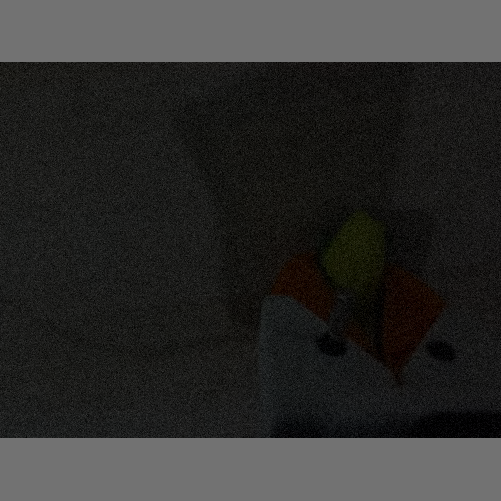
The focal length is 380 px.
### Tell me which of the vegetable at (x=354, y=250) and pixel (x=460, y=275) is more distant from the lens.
pixel (x=460, y=275)

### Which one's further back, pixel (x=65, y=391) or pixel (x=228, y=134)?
pixel (x=65, y=391)

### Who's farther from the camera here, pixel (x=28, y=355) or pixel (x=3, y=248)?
pixel (x=28, y=355)

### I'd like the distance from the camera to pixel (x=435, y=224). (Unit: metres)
about 0.19 m

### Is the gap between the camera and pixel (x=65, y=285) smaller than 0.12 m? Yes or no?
no

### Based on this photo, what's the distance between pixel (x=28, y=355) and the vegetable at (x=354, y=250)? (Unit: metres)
about 0.20 m

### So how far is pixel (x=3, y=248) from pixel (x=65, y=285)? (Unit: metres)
about 0.04 m

